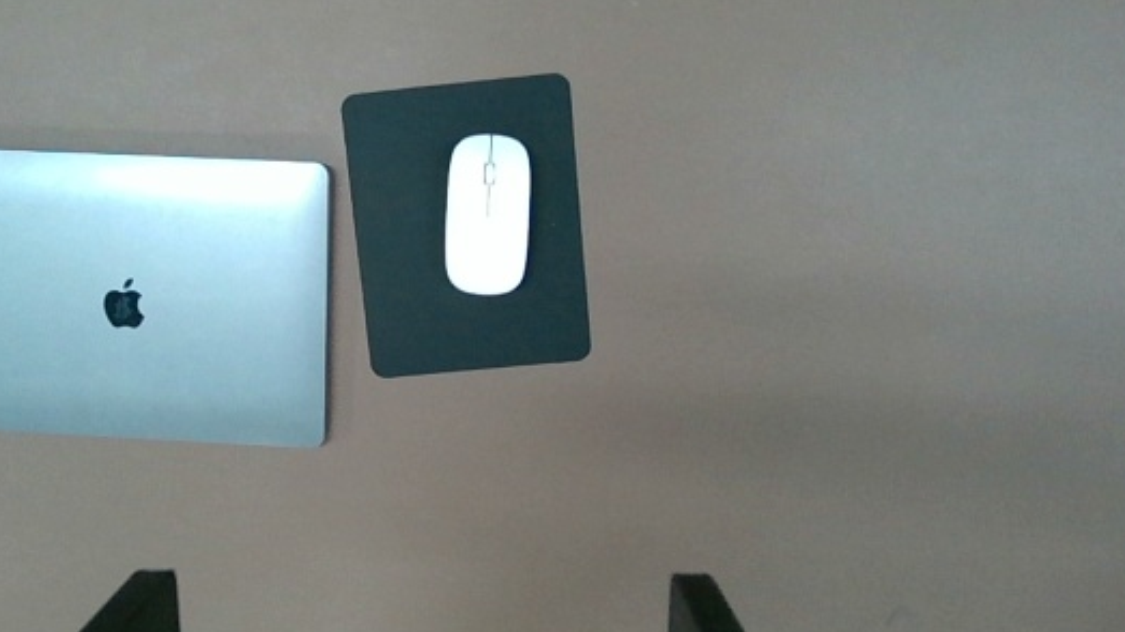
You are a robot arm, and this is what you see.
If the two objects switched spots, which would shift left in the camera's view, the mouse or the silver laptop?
the mouse
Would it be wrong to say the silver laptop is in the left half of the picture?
no
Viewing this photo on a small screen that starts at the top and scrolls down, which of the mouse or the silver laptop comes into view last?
the silver laptop
